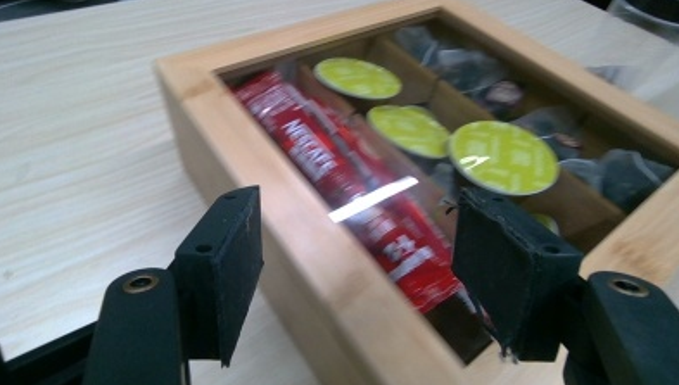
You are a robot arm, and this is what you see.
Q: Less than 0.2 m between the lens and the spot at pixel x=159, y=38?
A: no
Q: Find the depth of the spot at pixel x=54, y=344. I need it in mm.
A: 59 mm
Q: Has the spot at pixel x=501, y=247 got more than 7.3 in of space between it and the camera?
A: no
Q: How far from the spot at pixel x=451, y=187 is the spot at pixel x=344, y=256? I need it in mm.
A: 79 mm
